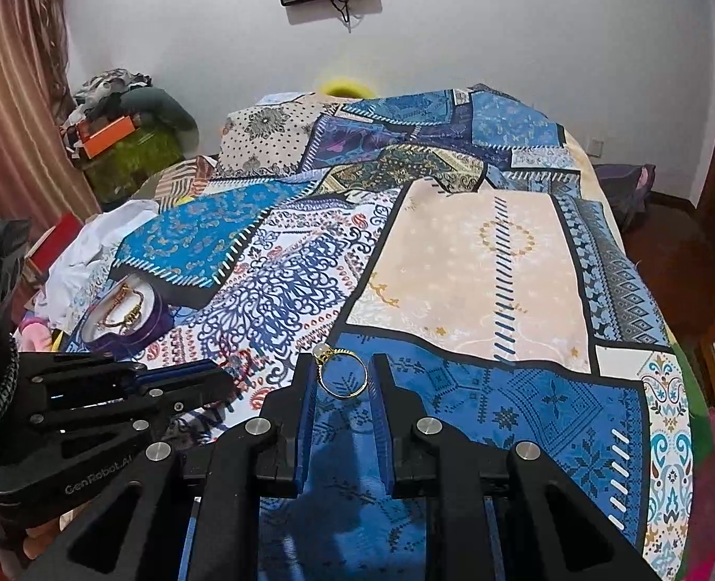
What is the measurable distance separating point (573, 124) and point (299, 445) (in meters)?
1.709

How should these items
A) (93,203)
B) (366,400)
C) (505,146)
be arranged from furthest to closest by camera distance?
1. (93,203)
2. (505,146)
3. (366,400)

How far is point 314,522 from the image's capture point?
10.2 cm

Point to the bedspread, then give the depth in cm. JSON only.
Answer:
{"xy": [479, 400], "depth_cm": 15.5}

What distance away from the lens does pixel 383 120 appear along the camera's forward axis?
65.8 centimetres

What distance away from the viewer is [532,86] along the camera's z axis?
1078 millimetres

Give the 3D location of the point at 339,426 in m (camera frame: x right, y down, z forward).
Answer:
(-0.008, 0.064, 0.144)

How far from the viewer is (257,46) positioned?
45.24 inches

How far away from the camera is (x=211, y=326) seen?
213 mm

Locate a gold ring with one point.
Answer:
(344,396)

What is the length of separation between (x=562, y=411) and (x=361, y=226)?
0.672 feet

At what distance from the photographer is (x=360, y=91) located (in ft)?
4.210

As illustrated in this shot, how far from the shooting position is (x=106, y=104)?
3.428 ft

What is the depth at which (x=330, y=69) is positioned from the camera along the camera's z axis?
3.995 ft

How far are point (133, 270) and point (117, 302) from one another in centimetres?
7.1

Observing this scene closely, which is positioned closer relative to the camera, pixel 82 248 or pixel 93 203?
pixel 82 248

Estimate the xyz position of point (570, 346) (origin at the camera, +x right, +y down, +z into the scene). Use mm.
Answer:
(138, 36, 174)

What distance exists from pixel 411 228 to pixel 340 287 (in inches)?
3.40
